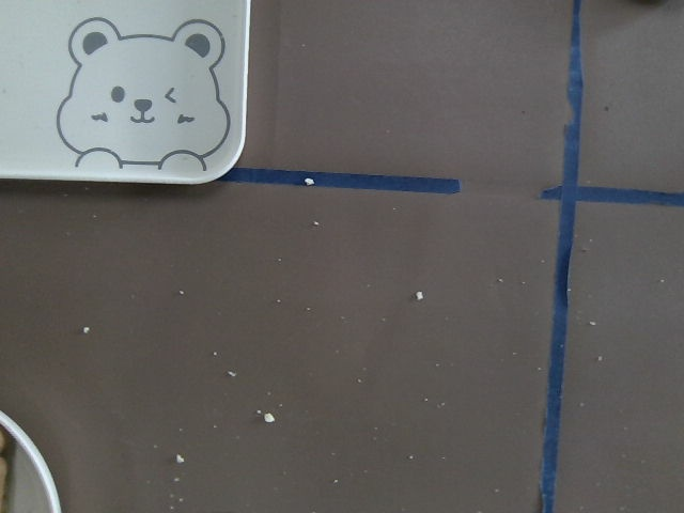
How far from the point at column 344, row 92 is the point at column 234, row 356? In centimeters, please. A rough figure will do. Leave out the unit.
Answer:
19
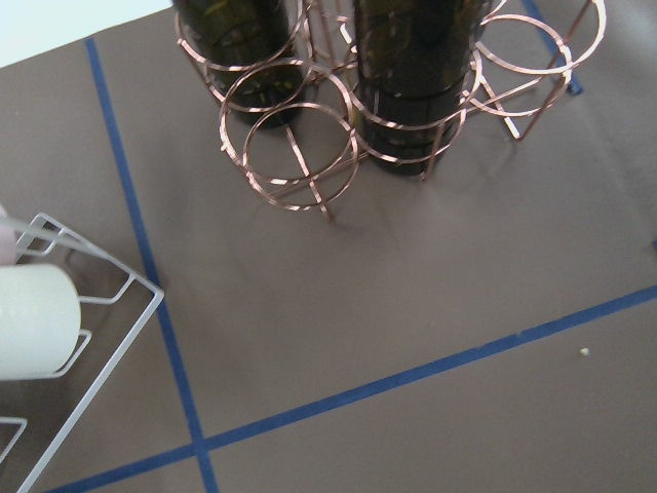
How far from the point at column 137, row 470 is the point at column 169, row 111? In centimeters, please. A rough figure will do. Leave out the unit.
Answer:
31
